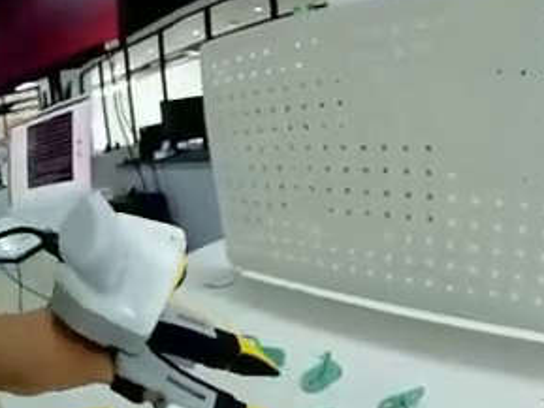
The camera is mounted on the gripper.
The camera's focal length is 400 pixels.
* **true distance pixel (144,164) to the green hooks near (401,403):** 275.4 cm
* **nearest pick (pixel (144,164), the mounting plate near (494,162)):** the mounting plate near (494,162)
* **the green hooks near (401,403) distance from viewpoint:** 29.7 cm
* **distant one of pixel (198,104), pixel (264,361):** pixel (198,104)
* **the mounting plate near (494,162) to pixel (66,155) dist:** 83.4 cm
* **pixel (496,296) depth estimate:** 37.0 cm
